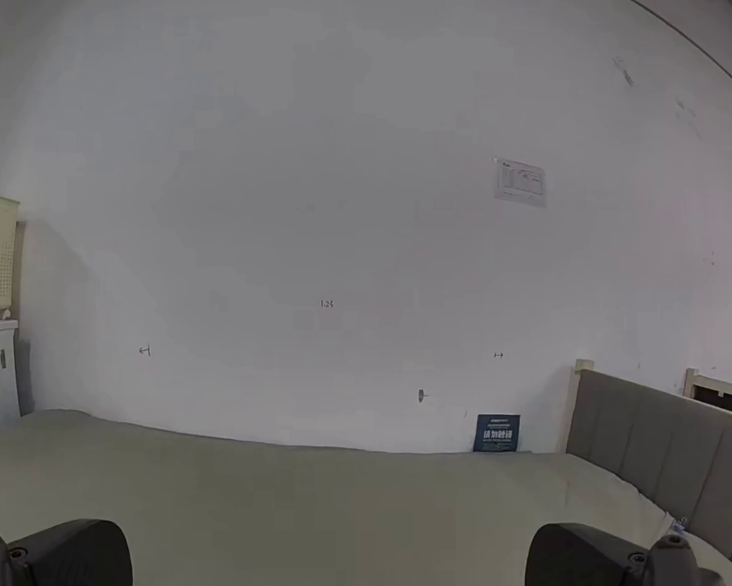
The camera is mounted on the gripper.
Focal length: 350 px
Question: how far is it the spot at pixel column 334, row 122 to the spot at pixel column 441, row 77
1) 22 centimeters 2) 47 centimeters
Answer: 2)

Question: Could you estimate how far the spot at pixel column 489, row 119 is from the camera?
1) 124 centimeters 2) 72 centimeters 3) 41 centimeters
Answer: 1)

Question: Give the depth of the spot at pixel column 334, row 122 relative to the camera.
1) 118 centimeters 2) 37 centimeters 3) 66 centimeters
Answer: 1)

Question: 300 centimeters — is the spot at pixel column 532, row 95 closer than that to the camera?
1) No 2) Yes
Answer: 2)

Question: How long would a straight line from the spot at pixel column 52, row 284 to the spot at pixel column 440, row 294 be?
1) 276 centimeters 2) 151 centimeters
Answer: 2)

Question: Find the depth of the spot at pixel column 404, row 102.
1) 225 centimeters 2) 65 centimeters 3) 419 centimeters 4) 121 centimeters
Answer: 4)

